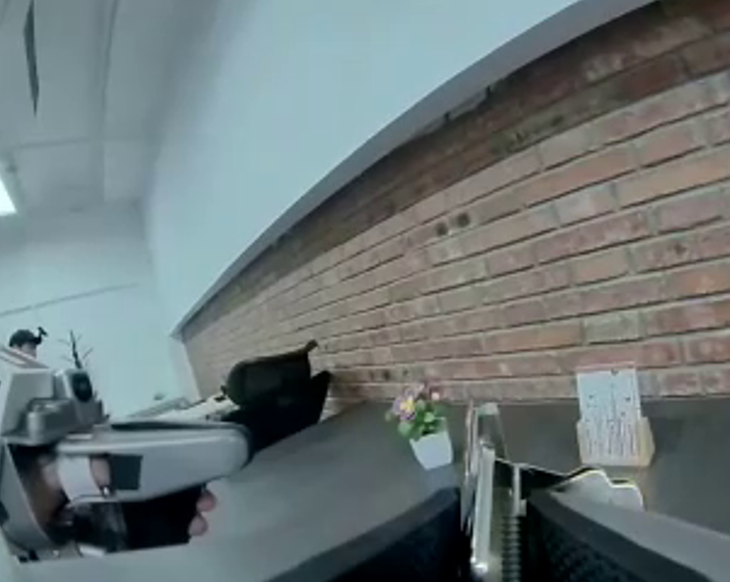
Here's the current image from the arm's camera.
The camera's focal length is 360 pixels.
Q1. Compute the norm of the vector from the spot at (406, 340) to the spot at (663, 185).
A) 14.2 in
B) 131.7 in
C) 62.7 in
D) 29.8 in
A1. D

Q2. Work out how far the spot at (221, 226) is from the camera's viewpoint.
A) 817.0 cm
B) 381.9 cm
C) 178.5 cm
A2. C

